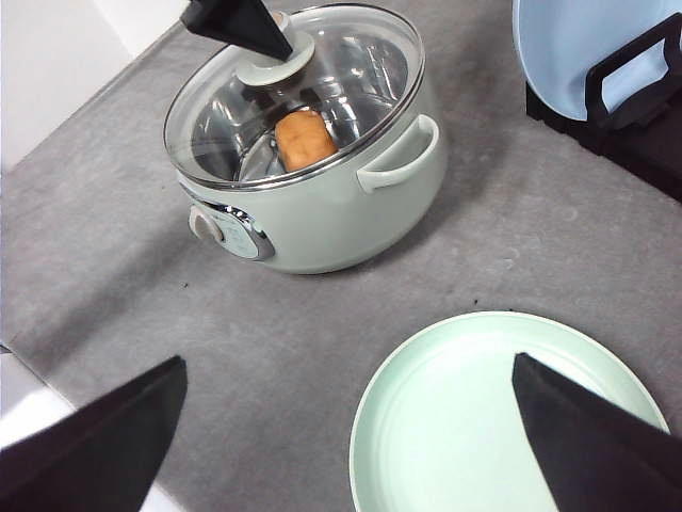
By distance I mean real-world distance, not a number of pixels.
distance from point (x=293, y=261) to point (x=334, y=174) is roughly 10.1 cm
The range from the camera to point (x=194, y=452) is 39.7 cm.
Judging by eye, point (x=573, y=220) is 42.1 cm from the camera.
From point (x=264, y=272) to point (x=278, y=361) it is 10.2 cm.
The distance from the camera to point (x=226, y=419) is 40.7 cm.
